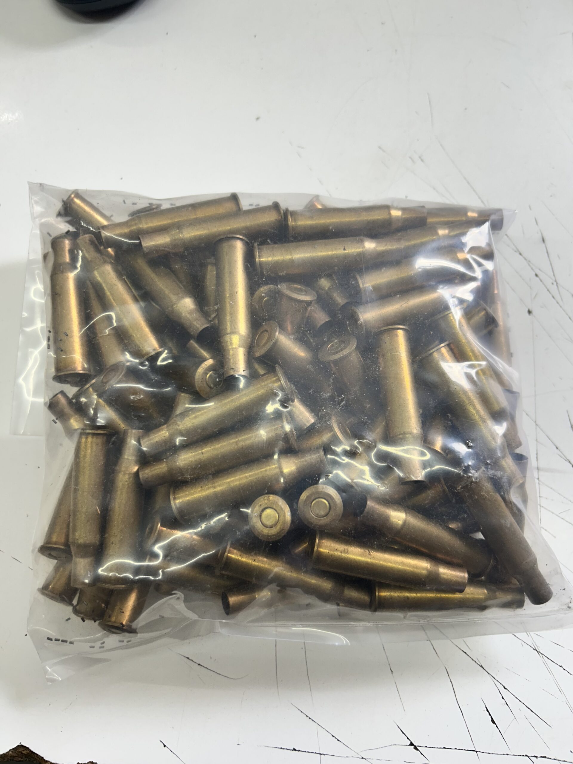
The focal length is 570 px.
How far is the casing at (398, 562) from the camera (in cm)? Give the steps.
Edges: (313, 549), (467, 583)
Real span ≈ 5.4 cm
Span in the image = √((467 − 313)² + (583 − 549)²) = 158 px
Depth = focal length × real span ÷ span in the image = 570 × 5.4 ÷ 158 = 19.5 cm
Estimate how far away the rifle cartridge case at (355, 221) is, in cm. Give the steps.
Edges: (288, 225), (426, 217)
Real span ≈ 5.4 cm
Span in the image = √((426 − 288)² + (225 − 217)²) = 138 px
Depth = focal length × real span ÷ span in the image = 570 × 5.4 ÷ 138 = 22.3 cm
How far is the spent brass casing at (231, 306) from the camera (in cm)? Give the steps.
Edges: (230, 237), (236, 376)
Real span ≈ 5.0 cm
Span in the image = √((236 − 230)² + (376 − 237)²) = 139 px
Depth = focal length × real span ÷ span in the image = 570 × 5.0 ÷ 139 = 20.5 cm
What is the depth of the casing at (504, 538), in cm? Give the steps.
Edges: (469, 478), (545, 603)
Real span ≈ 5.3 cm
Span in the image = √((545 − 469)² + (603 − 478)²) = 146 px
Depth = focal length × real span ÷ span in the image = 570 × 5.3 ÷ 146 = 20.7 cm
